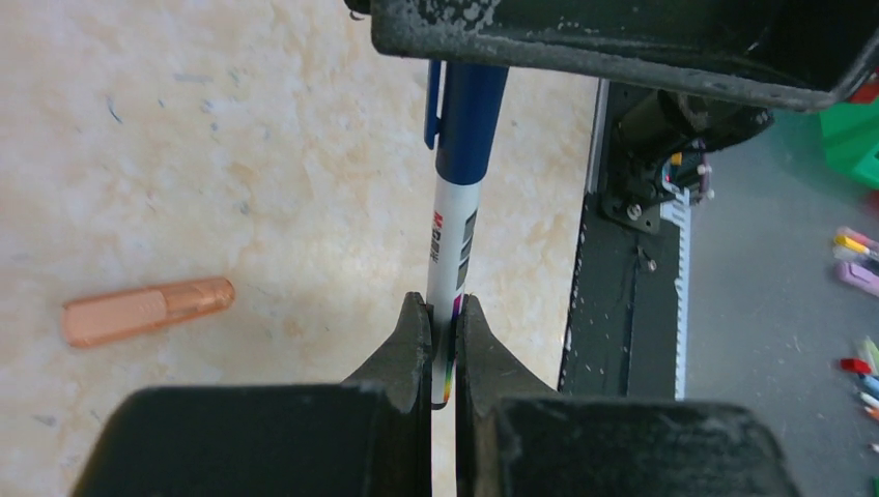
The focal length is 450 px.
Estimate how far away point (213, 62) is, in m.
0.321
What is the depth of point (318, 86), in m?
0.349
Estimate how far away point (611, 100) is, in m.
0.464
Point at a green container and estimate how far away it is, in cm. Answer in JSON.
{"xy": [850, 121], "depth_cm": 57.5}
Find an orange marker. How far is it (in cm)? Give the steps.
Pixel: (105, 318)
Endpoints: (144, 288), (152, 329)
Size in pixels = √((152 − 144)² + (329 − 288)²) = 42 px
Physical size ≈ 2.4 cm
Distance = focal length × physical size ÷ size in pixels = 450 × 2.4 ÷ 42 = 25.7 cm
